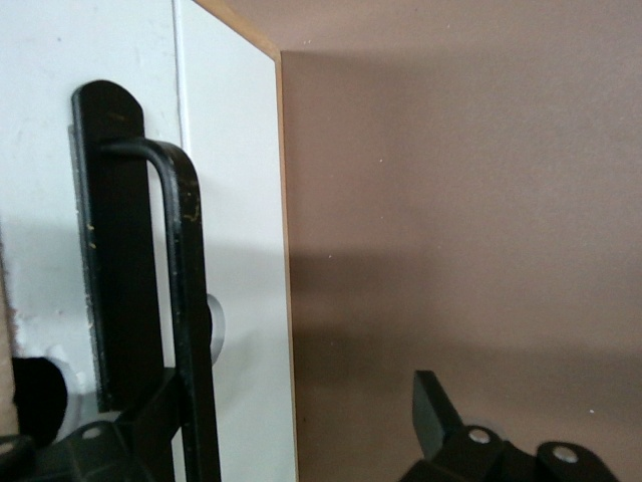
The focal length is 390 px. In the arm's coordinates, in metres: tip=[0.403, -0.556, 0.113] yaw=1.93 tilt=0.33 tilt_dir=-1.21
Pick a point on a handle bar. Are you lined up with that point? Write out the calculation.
Handle bar: pixel (186, 302)
Where the gripper would land: (365, 316)
Error right in the image ≈ -0.019 m
Error up in the image ≈ 0.048 m
Image right, in the arm's axes = (cos(yaw), sin(yaw)) = (cos(1.93), sin(1.93)) = (-0.352, 0.936)
Image up, in the arm's axes = (-sin(yaw), cos(yaw)) = (-0.936, -0.352)
Move = error right × image right + error up × image up = -0.019 × (-0.352, 0.936) + 0.048 × (-0.936, -0.352) = (-0.038, -0.035) m
Goal = tip + move = (0.403, -0.556) + (-0.038, -0.035) = (0.365, -0.591) m
Distance to move = √((-0.038)² + (-0.035)²) = 0.052 m
Lined up (within 0.02 m)? 0.052 ≥ 0.02, so no
